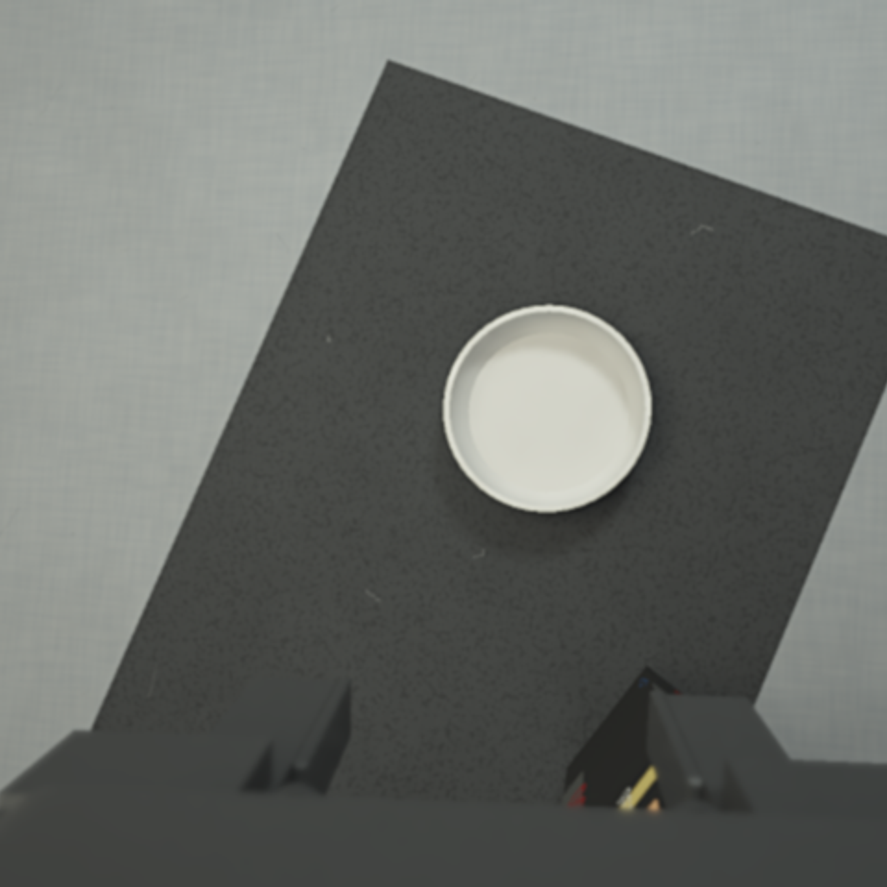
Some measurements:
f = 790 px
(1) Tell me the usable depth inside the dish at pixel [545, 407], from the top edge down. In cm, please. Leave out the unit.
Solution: 1.4
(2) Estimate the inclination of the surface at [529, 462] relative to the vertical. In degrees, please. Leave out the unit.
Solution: 90
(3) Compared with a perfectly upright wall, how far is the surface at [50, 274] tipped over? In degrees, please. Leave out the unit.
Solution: 90
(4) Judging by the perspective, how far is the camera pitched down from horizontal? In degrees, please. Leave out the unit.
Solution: 78
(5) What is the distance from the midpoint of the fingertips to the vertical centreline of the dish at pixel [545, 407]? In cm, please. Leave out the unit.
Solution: 7.4
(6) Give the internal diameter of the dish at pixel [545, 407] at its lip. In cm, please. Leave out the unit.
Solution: 8.1
